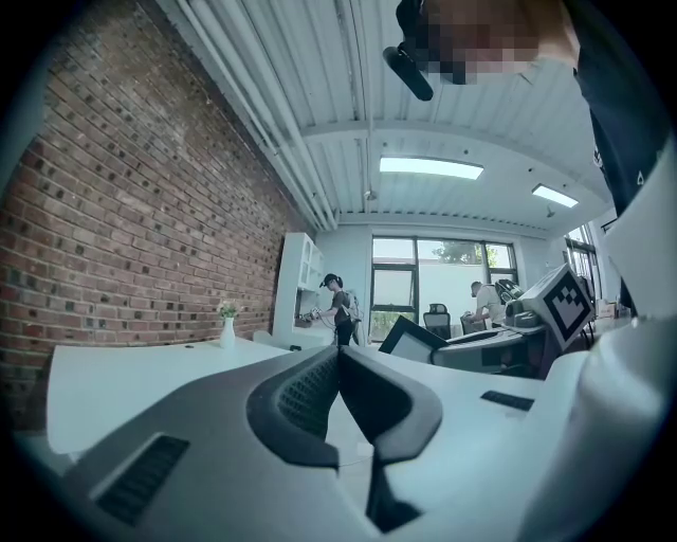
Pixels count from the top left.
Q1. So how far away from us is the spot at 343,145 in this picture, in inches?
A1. 69.2 in

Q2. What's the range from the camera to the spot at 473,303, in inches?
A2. 118.4 in

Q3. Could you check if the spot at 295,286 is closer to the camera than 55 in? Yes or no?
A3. No

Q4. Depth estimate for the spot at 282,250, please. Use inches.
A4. 82.1 in

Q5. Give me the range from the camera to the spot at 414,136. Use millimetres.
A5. 1333 mm

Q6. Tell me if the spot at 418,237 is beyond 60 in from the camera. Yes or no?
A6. Yes

